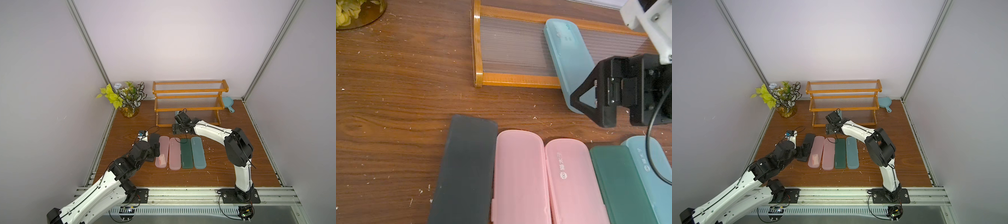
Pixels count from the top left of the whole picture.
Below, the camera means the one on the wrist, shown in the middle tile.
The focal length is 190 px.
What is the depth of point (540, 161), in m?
0.276
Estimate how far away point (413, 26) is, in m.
0.367
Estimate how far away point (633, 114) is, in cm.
19.1
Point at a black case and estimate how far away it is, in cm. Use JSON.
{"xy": [461, 191], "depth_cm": 22.9}
